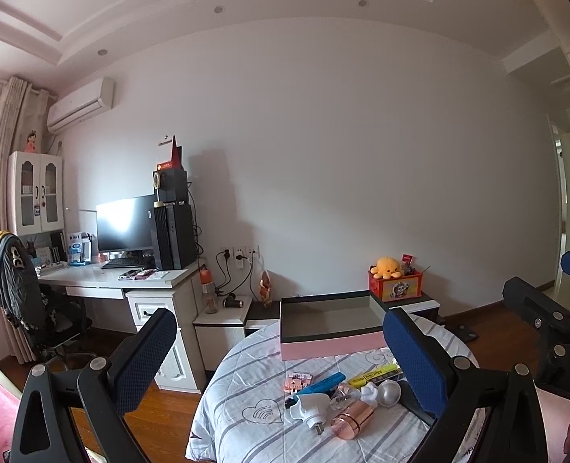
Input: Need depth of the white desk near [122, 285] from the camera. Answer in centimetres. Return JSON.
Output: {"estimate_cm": 108.2}
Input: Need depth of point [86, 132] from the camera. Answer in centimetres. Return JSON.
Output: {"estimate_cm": 154.4}
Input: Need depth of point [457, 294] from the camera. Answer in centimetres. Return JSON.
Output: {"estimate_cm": 163.8}
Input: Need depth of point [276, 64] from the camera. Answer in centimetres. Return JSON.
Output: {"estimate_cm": 151.7}
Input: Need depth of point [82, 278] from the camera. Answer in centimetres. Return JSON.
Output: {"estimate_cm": 114.4}
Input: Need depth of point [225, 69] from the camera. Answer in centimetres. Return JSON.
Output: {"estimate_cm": 151.8}
